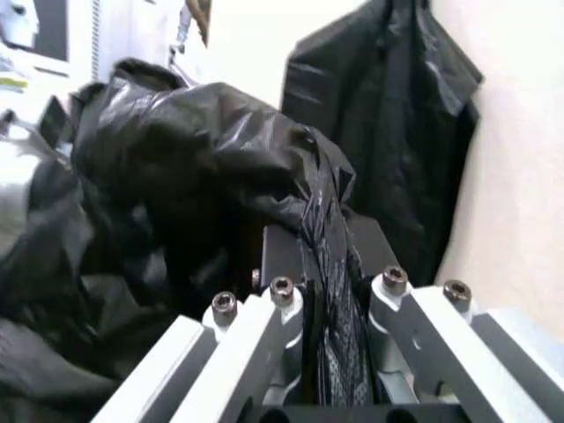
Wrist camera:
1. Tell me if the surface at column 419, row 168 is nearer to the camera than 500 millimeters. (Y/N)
Y
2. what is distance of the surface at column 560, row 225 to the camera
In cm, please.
30.9 centimeters
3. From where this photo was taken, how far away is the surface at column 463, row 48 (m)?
0.367 meters
